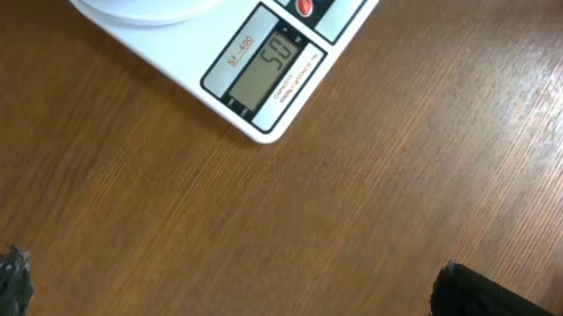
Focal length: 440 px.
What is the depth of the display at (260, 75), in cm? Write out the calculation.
Physical span ≈ 5.2 cm
Edge pixels: (240, 103), (287, 40)
Apparent span = √((287 - 240)² + (103 - 40)²) = 79 px
Depth = focal length × physical span / apparent span = 440 × 5.2 / 79 = 29.0 cm
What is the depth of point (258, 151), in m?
0.293
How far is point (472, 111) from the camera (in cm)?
29.6
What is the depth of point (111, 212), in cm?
29.0
